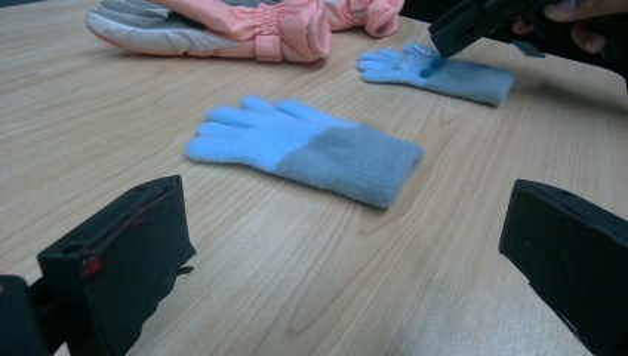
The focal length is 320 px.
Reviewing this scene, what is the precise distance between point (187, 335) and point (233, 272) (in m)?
0.03

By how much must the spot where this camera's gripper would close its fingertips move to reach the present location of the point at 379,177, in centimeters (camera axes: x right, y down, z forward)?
(2.5, -0.8, 5.4)

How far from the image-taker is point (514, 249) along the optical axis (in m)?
0.08

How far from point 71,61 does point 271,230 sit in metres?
0.25

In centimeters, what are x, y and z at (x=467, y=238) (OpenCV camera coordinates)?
(7.7, 3.0, 16.2)

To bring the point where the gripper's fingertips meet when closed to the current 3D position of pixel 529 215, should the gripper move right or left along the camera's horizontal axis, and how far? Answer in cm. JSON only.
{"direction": "right", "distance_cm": 4.3}

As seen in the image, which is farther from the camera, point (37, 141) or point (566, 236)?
point (37, 141)

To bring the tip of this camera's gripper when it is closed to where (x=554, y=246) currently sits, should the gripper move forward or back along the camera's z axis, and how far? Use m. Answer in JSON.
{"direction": "back", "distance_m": 0.042}

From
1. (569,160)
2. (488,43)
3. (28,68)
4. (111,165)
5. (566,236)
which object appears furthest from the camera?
(488,43)

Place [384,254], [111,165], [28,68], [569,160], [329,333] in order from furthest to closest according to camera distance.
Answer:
[28,68]
[569,160]
[111,165]
[384,254]
[329,333]

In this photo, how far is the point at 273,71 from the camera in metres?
0.28

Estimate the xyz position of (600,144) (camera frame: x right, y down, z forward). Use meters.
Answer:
(0.214, -0.025, 0.239)

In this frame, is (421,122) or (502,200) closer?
(502,200)

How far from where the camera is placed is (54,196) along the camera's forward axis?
0.16 m

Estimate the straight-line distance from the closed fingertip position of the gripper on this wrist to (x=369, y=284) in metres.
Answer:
0.05

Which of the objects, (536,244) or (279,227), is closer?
(536,244)

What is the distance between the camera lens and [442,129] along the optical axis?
9.30 inches

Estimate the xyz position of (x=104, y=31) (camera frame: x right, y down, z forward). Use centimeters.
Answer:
(-17.1, -12.0, 26.1)

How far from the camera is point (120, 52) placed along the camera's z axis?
0.29 meters

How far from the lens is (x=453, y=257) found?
0.15 metres

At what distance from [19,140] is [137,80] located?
0.301 ft

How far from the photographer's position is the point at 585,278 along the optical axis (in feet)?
0.21

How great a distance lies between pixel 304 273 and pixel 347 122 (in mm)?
113

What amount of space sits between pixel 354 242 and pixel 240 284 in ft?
0.18

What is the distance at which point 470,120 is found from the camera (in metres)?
0.25

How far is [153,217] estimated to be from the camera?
0.247 feet

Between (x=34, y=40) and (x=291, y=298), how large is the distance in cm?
35.0
